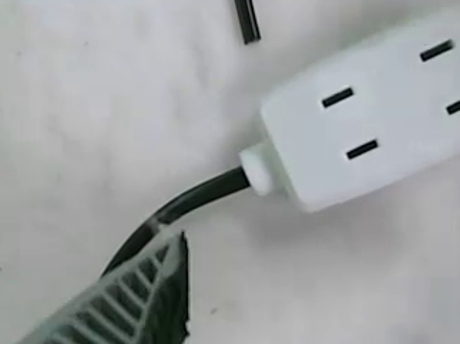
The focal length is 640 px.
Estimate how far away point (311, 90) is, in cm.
13.1
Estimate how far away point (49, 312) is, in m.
0.16
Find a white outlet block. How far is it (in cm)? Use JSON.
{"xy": [385, 107], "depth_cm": 12.9}
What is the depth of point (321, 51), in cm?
15.0
